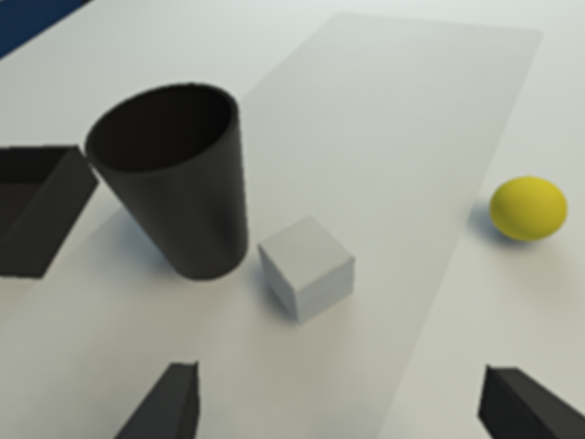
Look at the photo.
what's the real distance the ball at (527, 208) to the spot at (236, 259)
Options: 9.6 cm | 15.2 cm
=> 15.2 cm
What's the distance to the spot at (236, 259) from the camera position?
Options: 34.7 cm | 22.5 cm
=> 22.5 cm
What's the camera depth reading for the ball at (527, 208)?
Options: 173.0 cm | 20.8 cm | 85.3 cm | 42.1 cm
=> 20.8 cm
Please tell me the depth of the spot at (301, 405) as seen from the camera.
Options: 9.8 cm | 18.1 cm | 33.5 cm | 61.8 cm
=> 18.1 cm
distance from camera to the cup at (186, 193)?
Options: 9.4 cm | 16.3 cm | 49.2 cm | 28.3 cm
=> 16.3 cm
